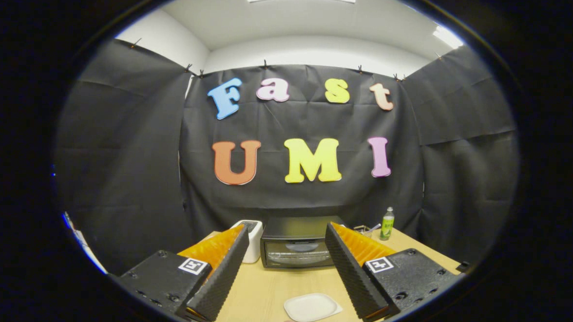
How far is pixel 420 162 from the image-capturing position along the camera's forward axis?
35.63 inches

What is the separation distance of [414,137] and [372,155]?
0.51 meters

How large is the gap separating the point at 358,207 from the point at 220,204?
87.2 cm

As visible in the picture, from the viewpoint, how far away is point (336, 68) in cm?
105.1

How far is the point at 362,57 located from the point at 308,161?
141.3 cm

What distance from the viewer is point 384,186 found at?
89.4 cm

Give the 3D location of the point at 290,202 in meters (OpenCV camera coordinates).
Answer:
(0.021, 0.281, 0.899)

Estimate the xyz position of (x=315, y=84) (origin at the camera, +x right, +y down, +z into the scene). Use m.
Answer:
(0.217, -0.660, 1.022)

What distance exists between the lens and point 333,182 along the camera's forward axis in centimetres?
91.4

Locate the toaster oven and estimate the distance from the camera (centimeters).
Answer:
(297,242), 45.1 centimeters

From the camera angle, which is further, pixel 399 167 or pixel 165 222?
pixel 399 167

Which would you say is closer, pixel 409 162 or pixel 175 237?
pixel 175 237

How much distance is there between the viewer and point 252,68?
1.03 m

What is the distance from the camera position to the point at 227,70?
101.5 cm

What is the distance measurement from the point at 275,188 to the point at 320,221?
37.7 cm

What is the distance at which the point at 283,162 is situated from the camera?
942 mm

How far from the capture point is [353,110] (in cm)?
100.1

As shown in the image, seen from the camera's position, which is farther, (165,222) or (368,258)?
(165,222)

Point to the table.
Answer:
(264,293)
